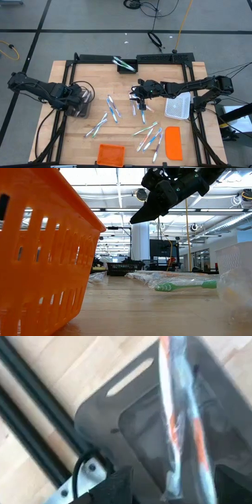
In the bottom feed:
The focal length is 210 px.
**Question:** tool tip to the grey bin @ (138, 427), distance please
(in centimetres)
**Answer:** 16.5 cm.

